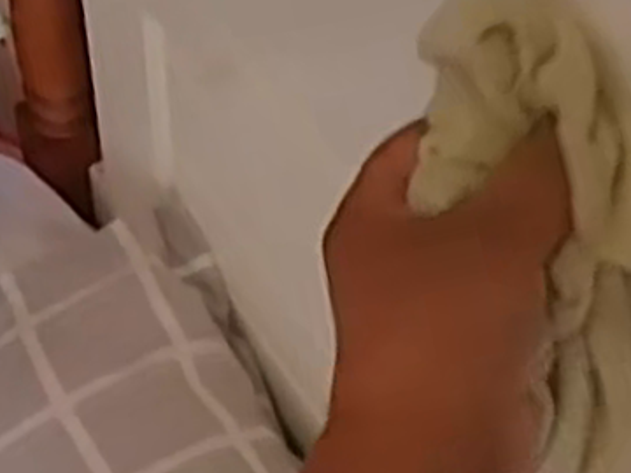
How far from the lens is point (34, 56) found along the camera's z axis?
902mm

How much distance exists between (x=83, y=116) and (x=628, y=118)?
0.620 metres

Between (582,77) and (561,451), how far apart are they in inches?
4.43

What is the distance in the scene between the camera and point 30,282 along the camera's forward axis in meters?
0.784

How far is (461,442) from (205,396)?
407mm

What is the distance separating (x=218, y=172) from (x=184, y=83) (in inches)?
2.07

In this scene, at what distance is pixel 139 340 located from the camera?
29.10 inches

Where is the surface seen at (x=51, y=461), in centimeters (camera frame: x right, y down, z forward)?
(-13.7, 11.7, 69.6)

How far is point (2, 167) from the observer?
3.054ft

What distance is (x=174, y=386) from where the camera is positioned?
727mm

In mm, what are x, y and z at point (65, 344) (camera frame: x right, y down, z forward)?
(-138, 59, 737)

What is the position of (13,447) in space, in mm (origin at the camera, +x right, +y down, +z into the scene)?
(-159, 111, 705)

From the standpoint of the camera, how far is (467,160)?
382 millimetres

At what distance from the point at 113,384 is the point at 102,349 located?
23 millimetres

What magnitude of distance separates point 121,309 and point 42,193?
0.228 m

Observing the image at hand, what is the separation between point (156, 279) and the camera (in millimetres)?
768

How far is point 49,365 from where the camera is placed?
2.391 feet

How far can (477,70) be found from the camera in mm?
379

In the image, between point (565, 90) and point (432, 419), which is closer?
point (432, 419)
